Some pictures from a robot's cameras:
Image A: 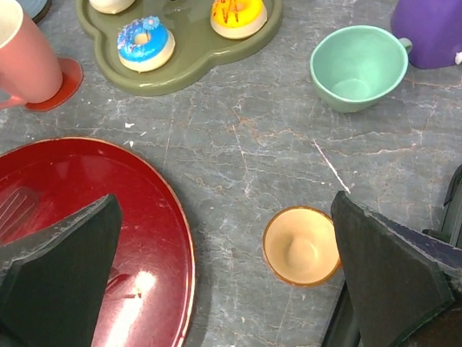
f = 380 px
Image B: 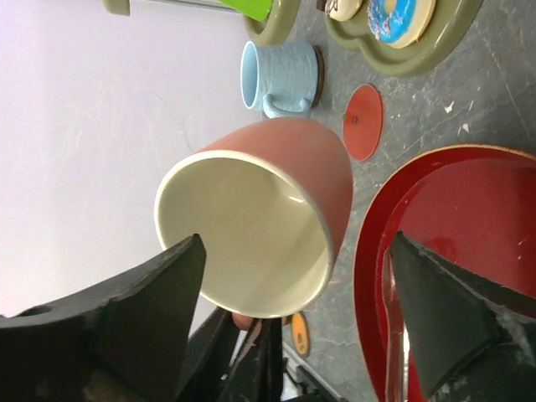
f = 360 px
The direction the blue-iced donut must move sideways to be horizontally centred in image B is left.
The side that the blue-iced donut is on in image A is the left.
